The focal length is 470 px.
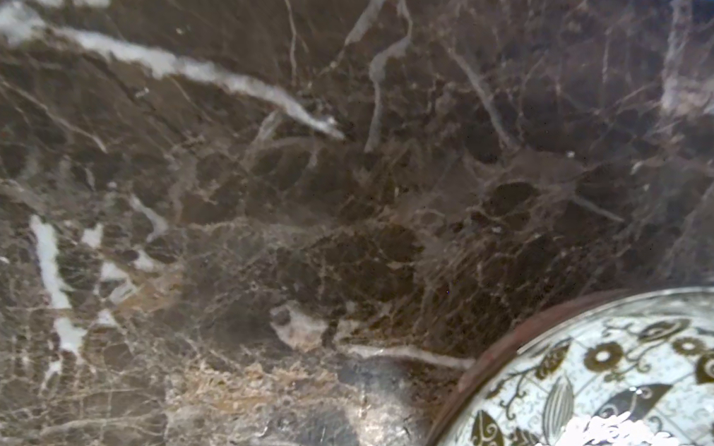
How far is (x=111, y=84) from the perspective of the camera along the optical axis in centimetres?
14.4

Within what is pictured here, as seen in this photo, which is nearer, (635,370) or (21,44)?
(635,370)

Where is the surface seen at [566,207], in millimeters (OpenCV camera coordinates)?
(63, -4, 137)

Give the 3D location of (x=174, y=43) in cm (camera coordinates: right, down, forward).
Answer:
(-4.9, -4.6, 14.2)

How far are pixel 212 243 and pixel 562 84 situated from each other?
0.365ft

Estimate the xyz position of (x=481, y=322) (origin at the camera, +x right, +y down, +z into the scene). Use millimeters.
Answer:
(39, 29, 142)

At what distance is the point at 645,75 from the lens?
0.430 ft

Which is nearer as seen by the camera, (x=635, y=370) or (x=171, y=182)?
(x=635, y=370)

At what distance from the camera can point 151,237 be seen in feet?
0.48

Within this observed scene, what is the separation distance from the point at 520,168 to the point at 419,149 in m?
0.03

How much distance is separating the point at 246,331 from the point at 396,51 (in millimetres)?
89

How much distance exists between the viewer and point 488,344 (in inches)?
5.62

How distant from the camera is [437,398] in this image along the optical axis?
0.477 feet

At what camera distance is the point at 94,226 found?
5.86 inches

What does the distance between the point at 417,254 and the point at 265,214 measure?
1.81 inches

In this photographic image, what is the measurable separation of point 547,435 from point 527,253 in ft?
0.17

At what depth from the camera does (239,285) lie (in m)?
0.15

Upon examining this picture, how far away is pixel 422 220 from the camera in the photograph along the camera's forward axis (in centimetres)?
14.1

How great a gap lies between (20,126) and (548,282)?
0.16m

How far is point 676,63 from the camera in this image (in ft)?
0.43
